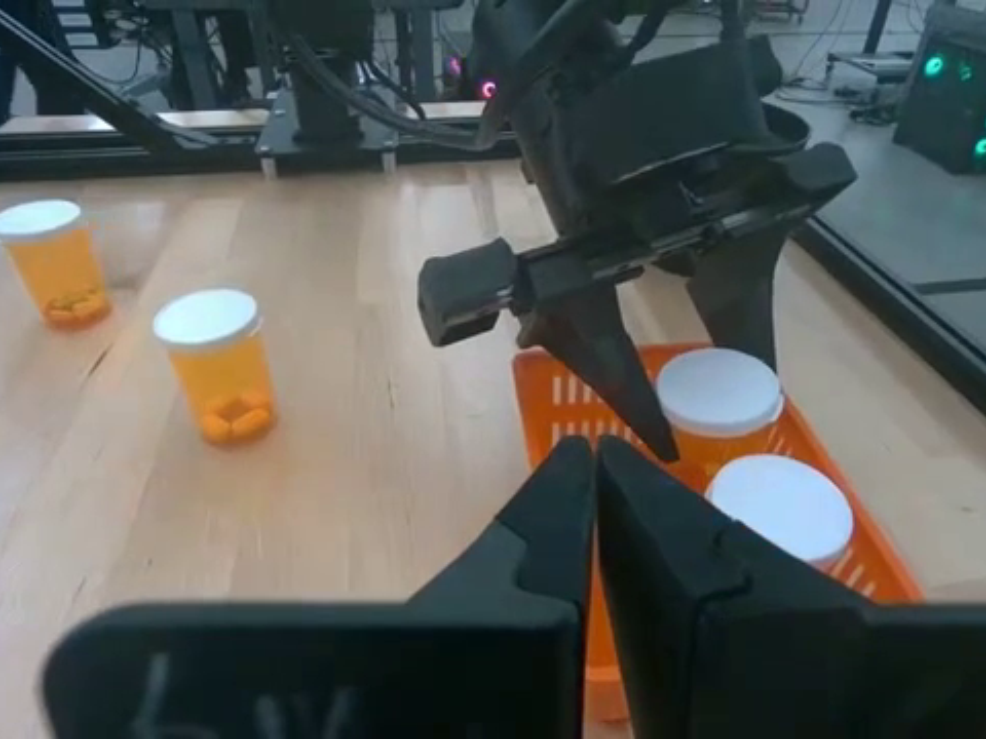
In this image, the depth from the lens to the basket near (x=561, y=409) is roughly 30.7 centimeters.
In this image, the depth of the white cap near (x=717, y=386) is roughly 26.0 centimeters.
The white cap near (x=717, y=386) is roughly 4.7 centimeters across.
